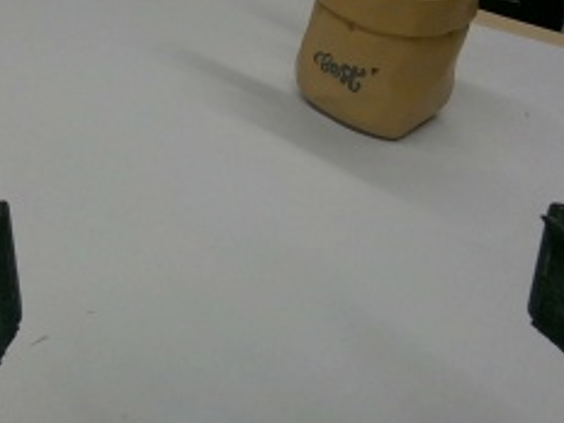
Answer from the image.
Given the spot at pixel <232, 139> and the spot at pixel <368, 346>, the farther one from the lens is the spot at pixel <232, 139>.
The distance between the lens and the spot at pixel <59, 407> is 159 mm.
Relative to the camera, the spot at pixel <54, 271> sits at a depth of 198 mm.
Given the spot at pixel <81, 307> and the spot at pixel <343, 125>, the farther one from the lens is the spot at pixel <343, 125>.
